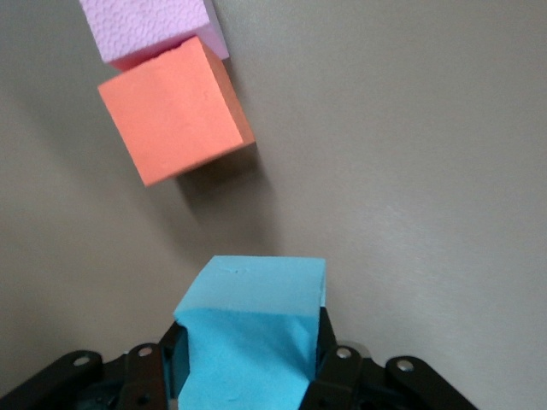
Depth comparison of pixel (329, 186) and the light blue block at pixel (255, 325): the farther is pixel (329, 186).
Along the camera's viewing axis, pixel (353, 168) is 0.24 m out.
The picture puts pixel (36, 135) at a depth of 0.24 m.
